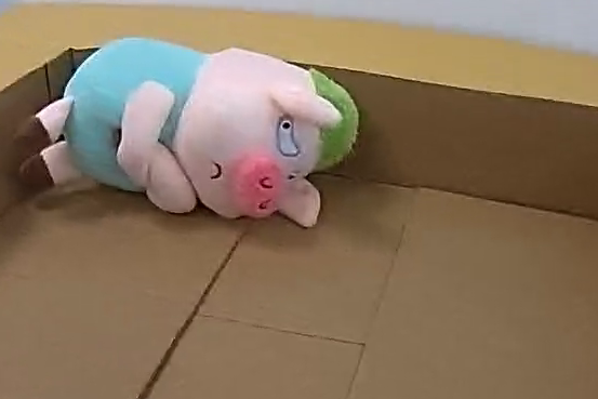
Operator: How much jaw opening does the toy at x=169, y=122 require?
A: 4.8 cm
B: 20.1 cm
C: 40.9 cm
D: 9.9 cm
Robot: D: 9.9 cm
